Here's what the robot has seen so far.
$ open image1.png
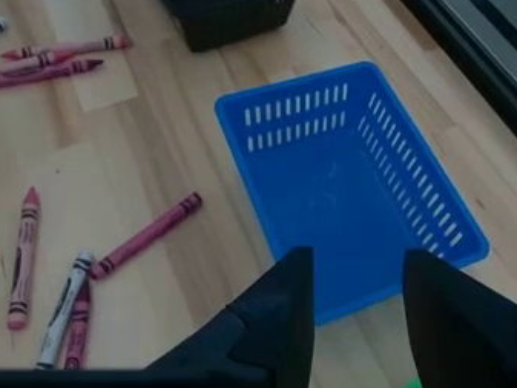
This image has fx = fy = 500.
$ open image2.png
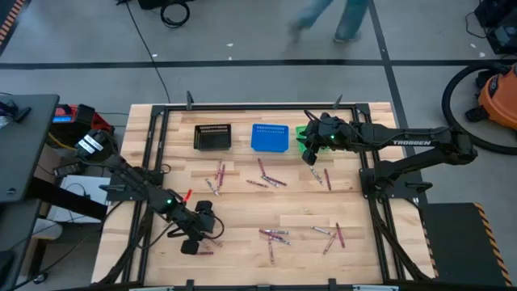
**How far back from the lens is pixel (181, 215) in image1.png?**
332 mm

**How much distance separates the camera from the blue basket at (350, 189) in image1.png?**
345 mm

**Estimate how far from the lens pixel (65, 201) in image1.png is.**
342 mm

